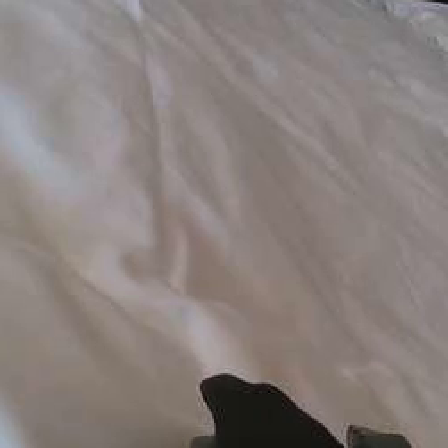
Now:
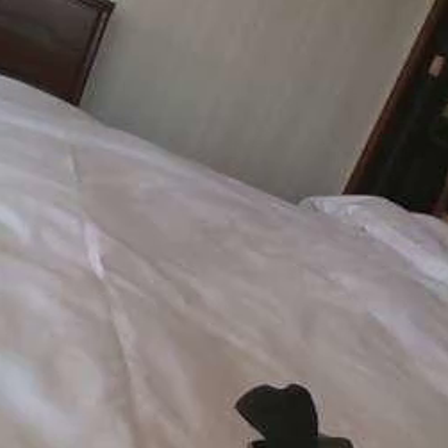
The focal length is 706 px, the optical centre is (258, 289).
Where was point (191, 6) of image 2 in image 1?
out of view
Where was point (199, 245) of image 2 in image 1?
[257, 13]
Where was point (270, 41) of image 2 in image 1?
out of view
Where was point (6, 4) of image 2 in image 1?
out of view
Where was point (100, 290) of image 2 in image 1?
[135, 33]
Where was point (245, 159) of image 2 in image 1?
out of view
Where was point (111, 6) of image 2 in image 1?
out of view
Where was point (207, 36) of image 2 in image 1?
out of view
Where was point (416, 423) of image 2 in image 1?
out of view
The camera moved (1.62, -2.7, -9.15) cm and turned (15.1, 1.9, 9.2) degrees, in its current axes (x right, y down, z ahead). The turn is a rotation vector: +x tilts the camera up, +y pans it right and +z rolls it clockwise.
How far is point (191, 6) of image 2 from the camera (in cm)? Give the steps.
In image 1: out of view, so can't triangulate
Depth ≈ 331.8 cm
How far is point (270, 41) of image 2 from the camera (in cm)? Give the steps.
In image 1: out of view, so can't triangulate
Depth ≈ 350.1 cm
